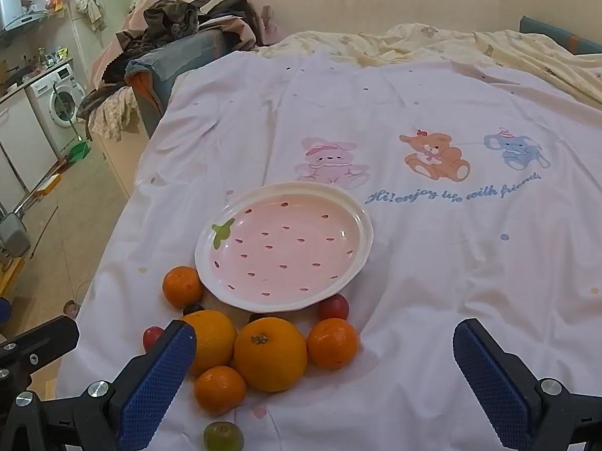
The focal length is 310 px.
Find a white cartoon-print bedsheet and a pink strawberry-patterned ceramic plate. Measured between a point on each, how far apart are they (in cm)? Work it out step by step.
White cartoon-print bedsheet: pixel (519, 209), depth ≈ 34.5 cm
Pink strawberry-patterned ceramic plate: pixel (285, 247), depth ≈ 36.4 cm
Difference across the image ≈ 29.9 cm
Depth difference = 36.4 - 34.5 = 1.9 cm
Distance = √(difference across the image² + depth difference²) = √(29.9² + 1.9²) = 30.0 cm
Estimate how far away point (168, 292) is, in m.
0.287
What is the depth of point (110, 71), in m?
0.667
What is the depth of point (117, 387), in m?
0.065
